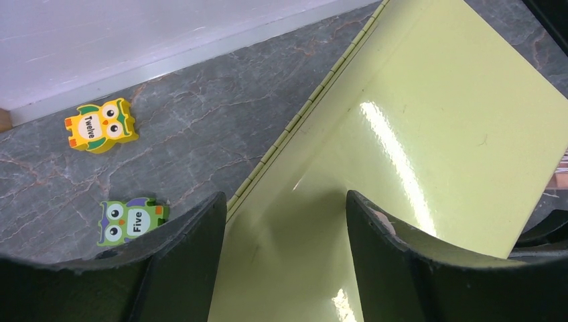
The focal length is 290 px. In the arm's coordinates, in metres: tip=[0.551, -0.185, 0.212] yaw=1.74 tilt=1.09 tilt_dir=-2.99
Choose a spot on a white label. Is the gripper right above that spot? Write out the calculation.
White label: pixel (138, 217)
Going straight down, the gripper lands at: (284, 198)
Error right in the picture ≈ -0.155 m
Error up in the picture ≈ -0.006 m
Picture right, in the arm's axes = (cos(yaw), sin(yaw)) = (cos(1.74), sin(1.74)) = (-0.168, 0.986)
Picture up, in the arm's axes = (-sin(yaw), cos(yaw)) = (-0.986, -0.168)
Move = error right · picture right + error up · picture up = -0.155 · (-0.168, 0.986) + (-0.006) · (-0.986, -0.168) = (0.032, -0.152) m
New position = tip + move = (0.551, -0.185) + (0.032, -0.152) = (0.583, -0.337) m
Distance to move = √(0.032² + (-0.152)²) = 0.155 m
Lined up (within 0.02 m)? 0.155 ≥ 0.02, so no
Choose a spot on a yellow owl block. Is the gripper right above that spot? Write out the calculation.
Yellow owl block: pixel (101, 127)
Going straight down, the gripper lands at: (284, 198)
Error right in the picture ≈ -0.206 m
Error up in the picture ≈ 0.096 m
Picture right, in the arm's axes = (cos(yaw), sin(yaw)) = (cos(1.74), sin(1.74)) = (-0.168, 0.986)
Picture up, in the arm's axes = (-sin(yaw), cos(yaw)) = (-0.986, -0.168)
Move = error right · picture right + error up · picture up = -0.206 · (-0.168, 0.986) + 0.096 · (-0.986, -0.168) = (-0.060, -0.219) m
New position = tip + move = (0.551, -0.185) + (-0.060, -0.219) = (0.491, -0.404) m
Distance to move = √((-0.060)² + (-0.219)²) = 0.227 m
Lined up (within 0.02 m)? 0.227 ≥ 0.02, so no
